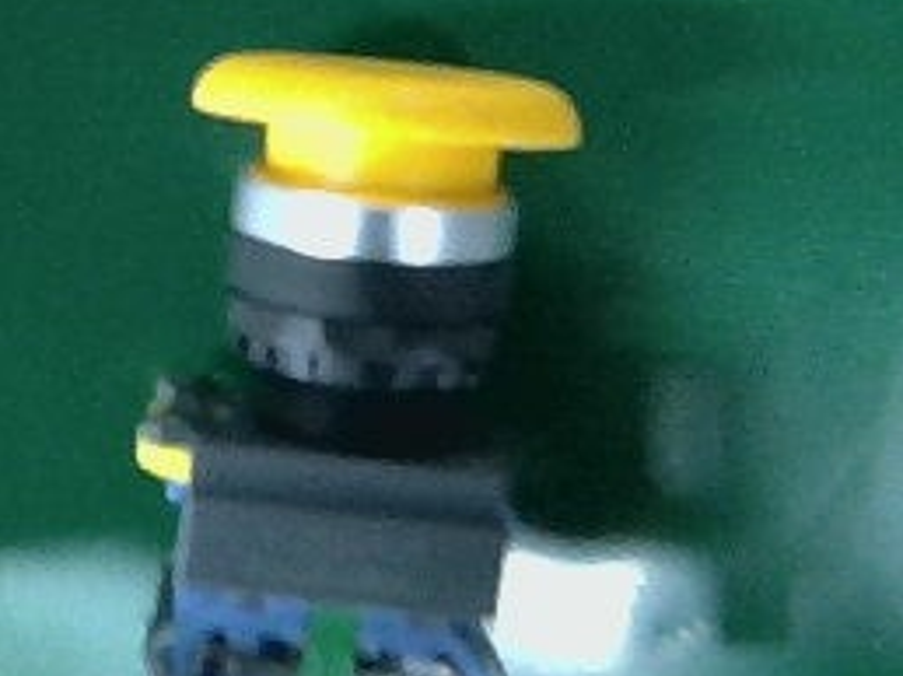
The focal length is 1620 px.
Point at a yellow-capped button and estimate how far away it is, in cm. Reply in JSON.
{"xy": [404, 131], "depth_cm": 15.8}
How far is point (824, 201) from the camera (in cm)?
18.2
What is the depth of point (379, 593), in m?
0.158
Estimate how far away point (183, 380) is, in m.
0.181
